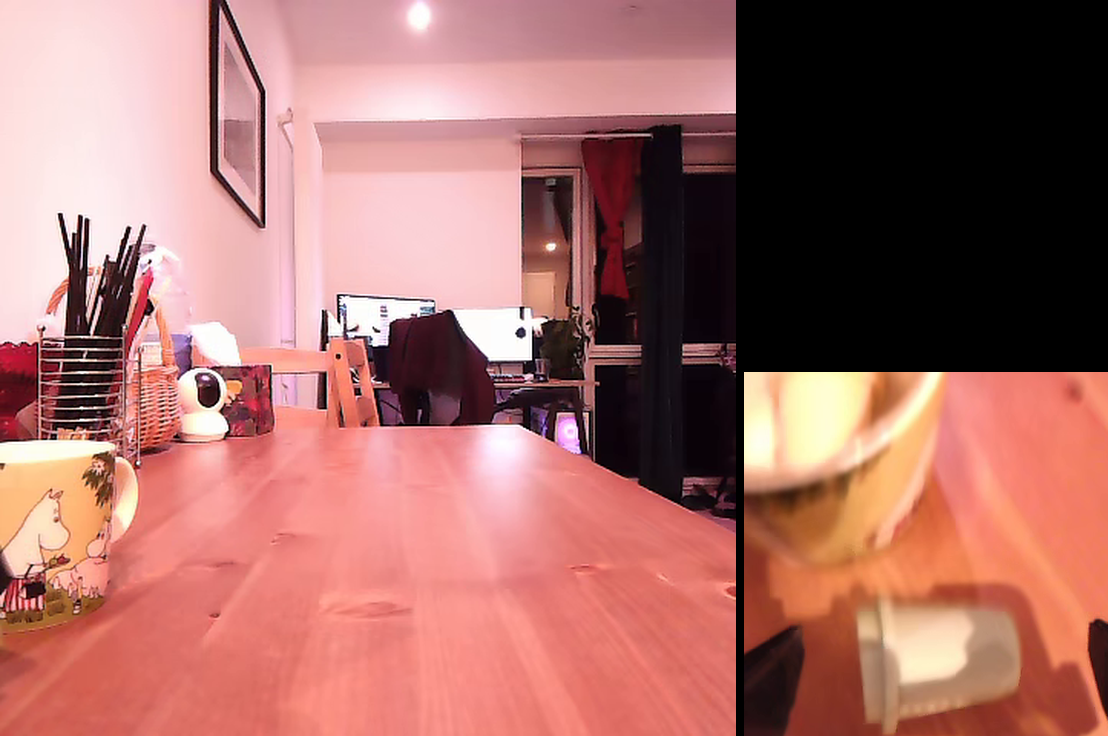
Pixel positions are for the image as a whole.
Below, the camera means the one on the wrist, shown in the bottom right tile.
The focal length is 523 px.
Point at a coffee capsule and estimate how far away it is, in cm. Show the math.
Position in the image: (937, 660)
Edge pixels: (861, 670), (1020, 654)
Span in pixels = √((1020 - 861)² + (670 - 654)²) = 160 px
True span ≈ 4.5 cm
Depth = focal length · true span / span in pixels = 523 · 4.5 / 160 = 14.7 cm
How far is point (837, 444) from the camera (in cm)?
16.1
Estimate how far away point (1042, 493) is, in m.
0.186
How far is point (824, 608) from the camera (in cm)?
17.4
